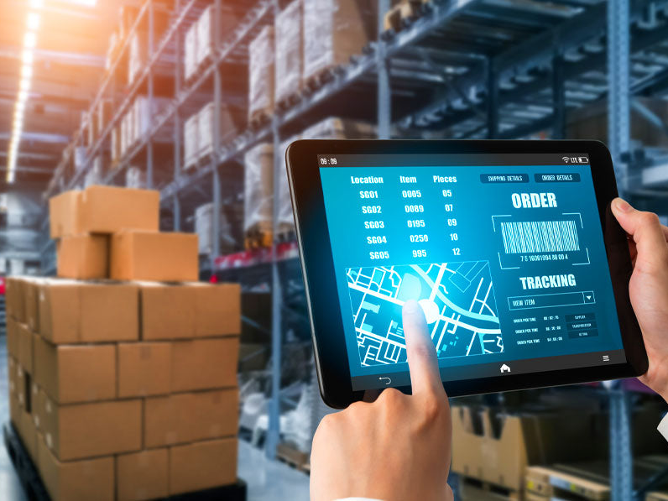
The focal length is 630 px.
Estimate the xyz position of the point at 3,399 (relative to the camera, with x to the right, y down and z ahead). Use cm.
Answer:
(-385, 174, 727)

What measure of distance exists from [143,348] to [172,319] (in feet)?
0.72

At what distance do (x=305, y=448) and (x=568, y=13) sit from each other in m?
3.19

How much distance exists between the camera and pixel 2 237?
21.5 metres

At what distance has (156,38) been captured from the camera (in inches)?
334

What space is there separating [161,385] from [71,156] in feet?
47.6

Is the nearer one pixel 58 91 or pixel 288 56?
pixel 288 56

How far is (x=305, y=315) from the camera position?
628 cm

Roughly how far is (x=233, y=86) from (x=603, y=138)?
16.0 feet

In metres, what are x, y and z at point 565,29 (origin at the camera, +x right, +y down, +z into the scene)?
(1.17, -1.12, 3.21)

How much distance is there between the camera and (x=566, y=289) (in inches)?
37.0

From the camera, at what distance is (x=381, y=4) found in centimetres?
349

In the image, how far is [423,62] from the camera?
3.77 meters

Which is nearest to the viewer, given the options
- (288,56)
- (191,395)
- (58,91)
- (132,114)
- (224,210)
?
(191,395)

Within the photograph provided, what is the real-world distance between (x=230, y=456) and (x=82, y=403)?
93 cm

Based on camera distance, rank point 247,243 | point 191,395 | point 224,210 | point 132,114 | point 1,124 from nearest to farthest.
point 191,395 → point 247,243 → point 224,210 → point 132,114 → point 1,124

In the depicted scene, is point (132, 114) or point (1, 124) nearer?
point (132, 114)

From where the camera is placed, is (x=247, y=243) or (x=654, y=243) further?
(x=247, y=243)

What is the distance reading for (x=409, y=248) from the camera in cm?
86

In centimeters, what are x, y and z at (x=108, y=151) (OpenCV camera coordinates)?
(-437, -192, 1212)

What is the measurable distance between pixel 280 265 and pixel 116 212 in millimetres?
1482

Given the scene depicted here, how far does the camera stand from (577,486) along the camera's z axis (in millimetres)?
2554

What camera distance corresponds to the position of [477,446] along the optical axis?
10.1ft
